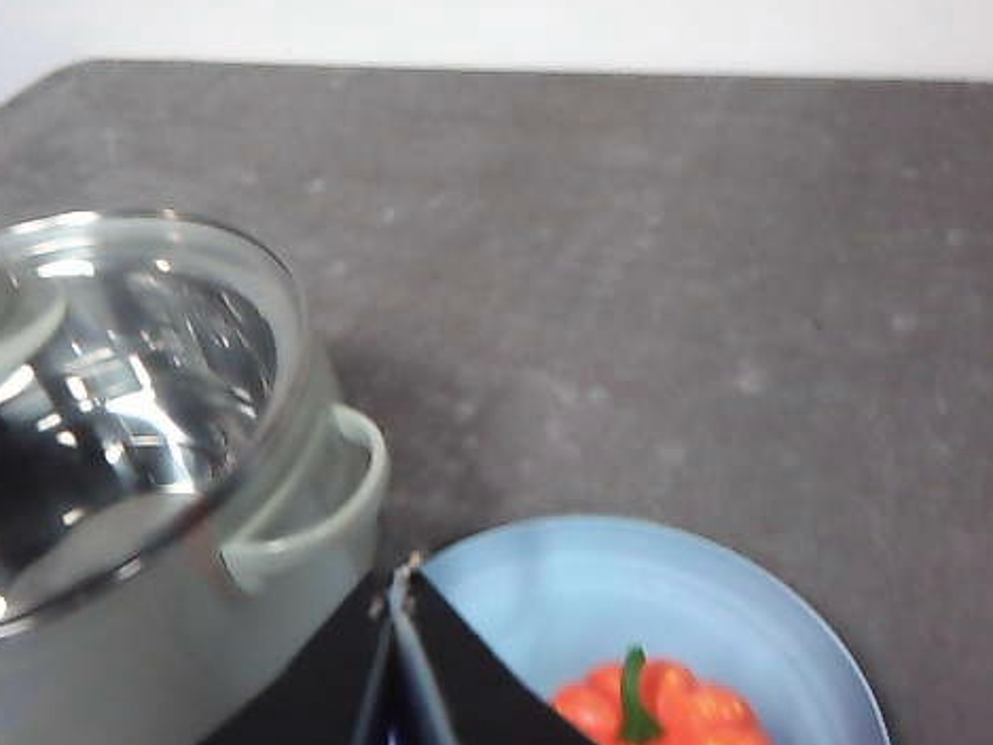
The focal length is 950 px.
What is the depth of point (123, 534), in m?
0.47
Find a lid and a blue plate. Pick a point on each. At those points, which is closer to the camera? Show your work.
Lid: at (45, 392), depth ≈ 45.6 cm
Blue plate: at (557, 593), depth ≈ 40.7 cm
Compare the depths: 40.7 < 45.6
Closer to the camera: blue plate
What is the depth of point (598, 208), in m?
0.62
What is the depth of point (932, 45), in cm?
65.4
